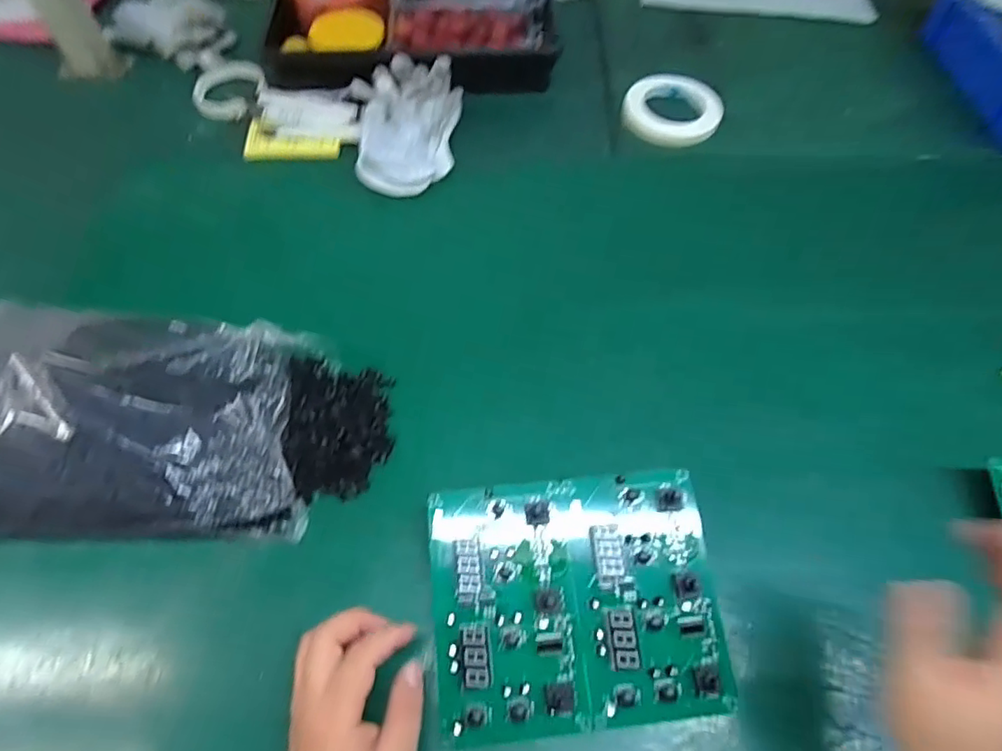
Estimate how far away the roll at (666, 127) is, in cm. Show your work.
Edge pixels: (621, 111), (724, 111)
True size: about 12.9 cm
Size in pixels = 724 - 621 = 103 px
Focal length: about 560 px
Distance = focal length * true size / size in pixels = 560 * 12.9 / 103 = 70.1 cm
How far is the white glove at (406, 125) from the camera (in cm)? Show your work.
Edge pixels: (402, 54), (402, 198)
True size: about 16.7 cm
Size in pixels = 198 - 54 = 144 px
Distance = focal length * true size / size in pixels = 560 * 16.7 / 144 = 64.9 cm
